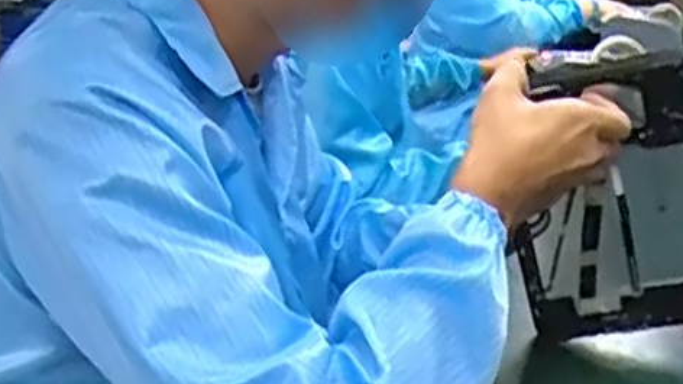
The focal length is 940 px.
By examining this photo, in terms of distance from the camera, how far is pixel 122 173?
1.809 feet

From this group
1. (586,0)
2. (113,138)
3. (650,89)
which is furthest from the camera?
(586,0)

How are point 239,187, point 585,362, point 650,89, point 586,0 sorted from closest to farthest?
point 239,187 < point 650,89 < point 585,362 < point 586,0

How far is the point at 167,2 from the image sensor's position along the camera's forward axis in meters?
0.681

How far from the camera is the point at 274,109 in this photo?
77.3 centimetres

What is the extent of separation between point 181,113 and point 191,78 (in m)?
0.081

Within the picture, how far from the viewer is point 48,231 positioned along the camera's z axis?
23.76 inches

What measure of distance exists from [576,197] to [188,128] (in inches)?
13.29

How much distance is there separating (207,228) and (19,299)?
19.8 cm

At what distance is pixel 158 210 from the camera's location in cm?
55.0

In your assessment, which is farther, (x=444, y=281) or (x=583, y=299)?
(x=583, y=299)

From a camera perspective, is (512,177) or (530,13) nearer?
(512,177)

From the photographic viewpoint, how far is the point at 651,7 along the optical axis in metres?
2.345

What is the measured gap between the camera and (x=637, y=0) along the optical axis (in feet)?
7.686

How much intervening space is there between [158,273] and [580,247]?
394mm

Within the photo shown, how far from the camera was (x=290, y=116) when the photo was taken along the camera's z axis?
0.804 metres

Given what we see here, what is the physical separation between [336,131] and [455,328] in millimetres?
677

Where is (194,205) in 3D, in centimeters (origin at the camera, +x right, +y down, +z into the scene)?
(-8.6, 0.8, 54.8)

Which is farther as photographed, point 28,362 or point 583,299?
point 583,299

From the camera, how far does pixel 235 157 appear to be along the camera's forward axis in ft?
2.051

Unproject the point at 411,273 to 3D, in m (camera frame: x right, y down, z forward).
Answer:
(0.044, 0.050, 0.586)

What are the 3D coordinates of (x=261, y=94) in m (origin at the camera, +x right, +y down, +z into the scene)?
(-0.065, -0.078, 0.755)

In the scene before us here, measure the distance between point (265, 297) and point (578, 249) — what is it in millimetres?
332
